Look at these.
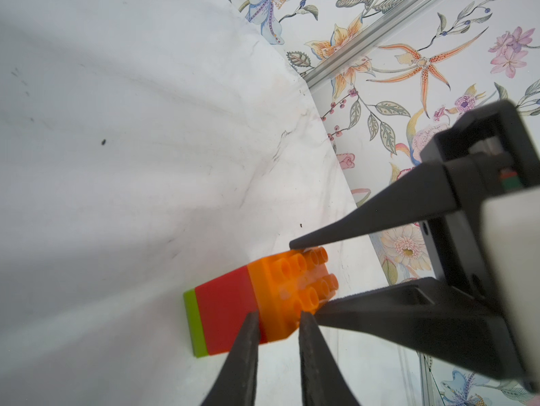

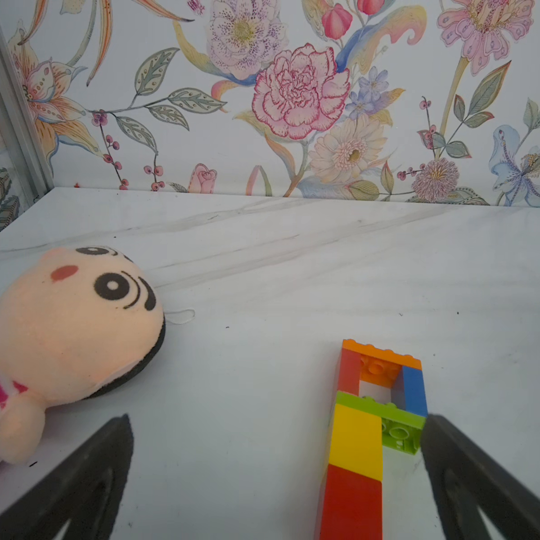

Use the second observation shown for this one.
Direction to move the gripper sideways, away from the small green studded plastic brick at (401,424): left.
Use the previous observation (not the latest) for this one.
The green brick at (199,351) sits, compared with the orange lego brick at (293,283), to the left in the photo.
